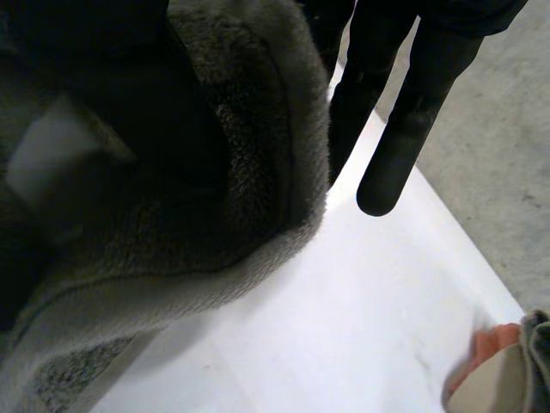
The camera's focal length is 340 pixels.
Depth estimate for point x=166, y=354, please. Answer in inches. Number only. 5.8
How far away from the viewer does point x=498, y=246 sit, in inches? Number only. 22.2
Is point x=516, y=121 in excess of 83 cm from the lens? no
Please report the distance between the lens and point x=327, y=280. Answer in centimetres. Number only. 24.7
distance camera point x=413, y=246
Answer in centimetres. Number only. 38.4
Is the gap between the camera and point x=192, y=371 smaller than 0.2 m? yes
